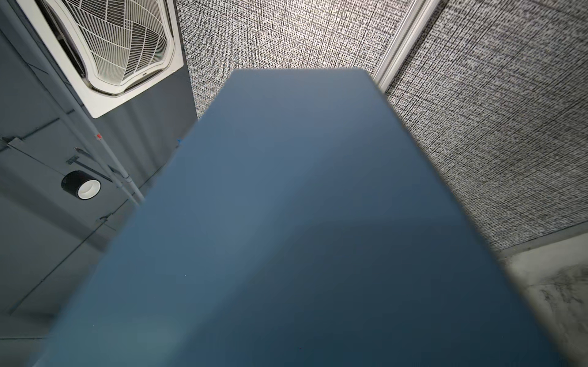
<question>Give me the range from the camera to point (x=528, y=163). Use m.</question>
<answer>0.373 m.</answer>
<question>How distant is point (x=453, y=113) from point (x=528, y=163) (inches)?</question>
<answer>6.3 in.</answer>
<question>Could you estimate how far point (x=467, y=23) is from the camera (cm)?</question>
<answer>29.1 cm.</answer>
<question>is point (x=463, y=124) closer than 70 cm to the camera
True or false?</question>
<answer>True.</answer>
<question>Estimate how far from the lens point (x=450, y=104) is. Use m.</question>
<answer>0.368 m.</answer>
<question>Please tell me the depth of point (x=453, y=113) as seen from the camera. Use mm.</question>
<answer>377 mm.</answer>
